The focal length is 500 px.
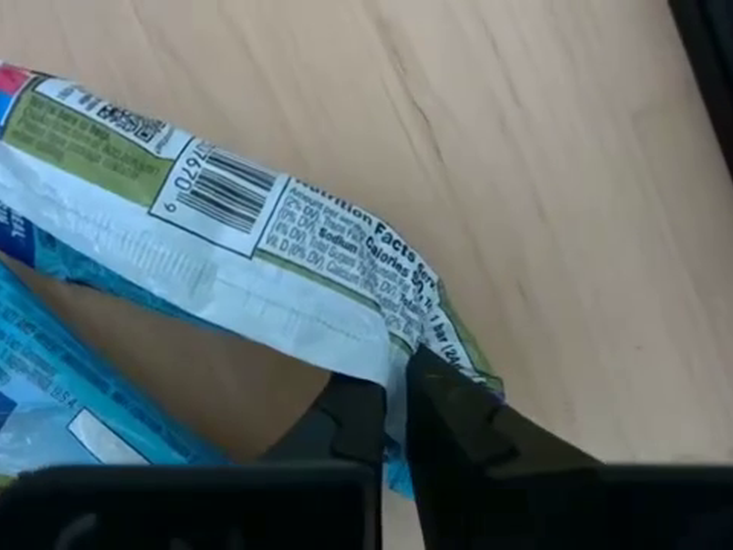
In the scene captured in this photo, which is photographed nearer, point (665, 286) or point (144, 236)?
point (144, 236)

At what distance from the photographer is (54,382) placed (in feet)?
0.272

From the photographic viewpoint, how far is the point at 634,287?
111mm

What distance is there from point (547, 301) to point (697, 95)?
0.181 feet

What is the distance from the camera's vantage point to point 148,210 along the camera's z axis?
7.5 centimetres

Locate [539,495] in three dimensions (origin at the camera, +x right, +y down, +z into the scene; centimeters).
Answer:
(1.6, 2.0, 4.6)

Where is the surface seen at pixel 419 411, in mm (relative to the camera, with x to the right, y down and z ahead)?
(9, 23, 83)

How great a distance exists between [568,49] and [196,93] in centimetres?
7.9

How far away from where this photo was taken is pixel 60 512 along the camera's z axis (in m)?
0.034

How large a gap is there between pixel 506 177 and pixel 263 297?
0.059m

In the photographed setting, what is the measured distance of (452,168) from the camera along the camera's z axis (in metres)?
0.105

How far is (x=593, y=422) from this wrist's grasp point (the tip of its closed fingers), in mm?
48

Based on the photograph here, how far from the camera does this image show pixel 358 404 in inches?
2.92

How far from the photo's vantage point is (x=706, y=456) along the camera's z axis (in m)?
0.115

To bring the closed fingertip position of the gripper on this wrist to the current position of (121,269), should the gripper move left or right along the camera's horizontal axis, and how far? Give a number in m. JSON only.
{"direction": "left", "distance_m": 0.044}

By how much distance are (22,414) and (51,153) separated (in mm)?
44

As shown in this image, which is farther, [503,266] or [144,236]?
[503,266]

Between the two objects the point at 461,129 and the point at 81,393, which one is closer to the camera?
the point at 81,393

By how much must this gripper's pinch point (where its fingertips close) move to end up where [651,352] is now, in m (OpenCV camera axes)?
(0.058, -0.002, 0.003)

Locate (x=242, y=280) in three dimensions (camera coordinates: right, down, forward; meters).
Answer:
(-0.020, 0.001, 0.078)

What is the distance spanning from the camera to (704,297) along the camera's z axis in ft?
0.371

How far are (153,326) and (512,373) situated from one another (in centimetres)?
7.7

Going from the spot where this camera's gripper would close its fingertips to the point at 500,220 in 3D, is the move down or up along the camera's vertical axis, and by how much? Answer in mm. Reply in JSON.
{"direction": "up", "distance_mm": 31}

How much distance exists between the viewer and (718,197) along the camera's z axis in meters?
0.112

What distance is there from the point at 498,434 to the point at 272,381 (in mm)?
53
